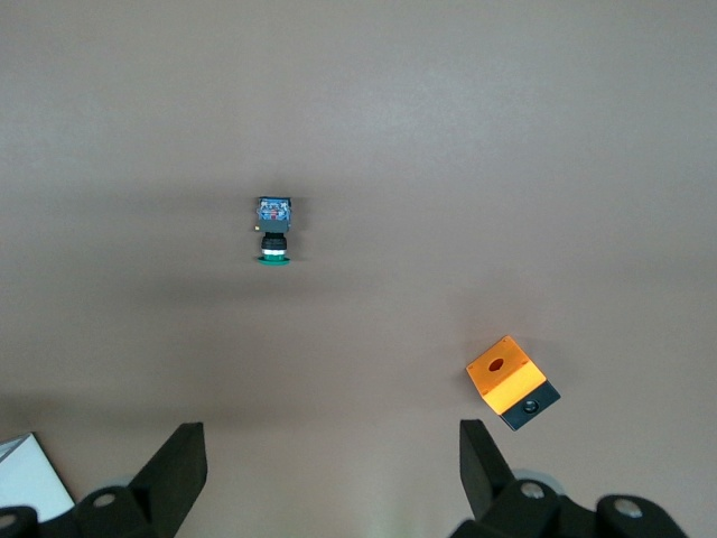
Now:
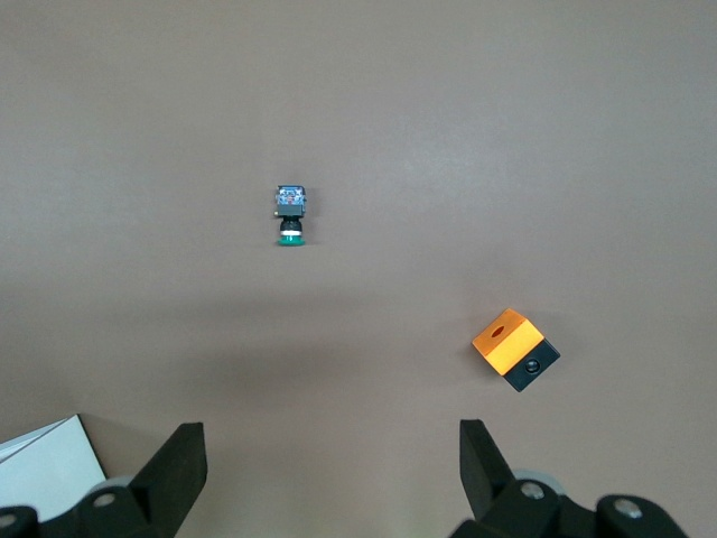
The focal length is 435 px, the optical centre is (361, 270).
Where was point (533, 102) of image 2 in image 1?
[560, 111]
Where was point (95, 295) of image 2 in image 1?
[46, 308]
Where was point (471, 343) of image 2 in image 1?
[465, 369]
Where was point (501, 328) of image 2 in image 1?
[499, 362]
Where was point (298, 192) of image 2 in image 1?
[283, 205]
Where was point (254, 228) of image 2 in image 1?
[231, 240]
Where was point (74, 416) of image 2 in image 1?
[29, 434]
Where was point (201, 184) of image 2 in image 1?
[166, 187]
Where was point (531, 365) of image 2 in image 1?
[529, 405]
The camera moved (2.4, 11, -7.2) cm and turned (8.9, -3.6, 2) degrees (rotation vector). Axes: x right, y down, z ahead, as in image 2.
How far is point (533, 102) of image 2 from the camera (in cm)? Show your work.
In image 1: (560, 111)
Lens distortion: small
Without the rotation = (560, 111) rotated by (-8.9, 3.6, -2) degrees = (580, 173)
Parallax in y = 173 - 102 = 71 px
Pixels from centre = 173 - 270 = -97 px
Depth = (focal length * move down - pixels from centre * move ahead) / parallax = (435 * 11 - (-97) * (-7.2)) / 71 = (4785 - 698.4) / 71 = 4086.6 / 71 = 57.6 cm
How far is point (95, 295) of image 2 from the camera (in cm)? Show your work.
In image 1: (46, 308)
Lens distortion: small
Without the rotation = (46, 308) rotated by (-8.9, 3.6, -2) degrees = (81, 385)
Parallax in y = 385 - 295 = 90 px
Pixels from centre = 385 - 270 = 115 px
Depth = (focal length * move down - pixels from centre * move ahead) / parallax = (435 * 11 - 115 * (-7.2)) / 90 = (4785 - (-828)) / 90 = 5613 / 90 = 62.4 cm
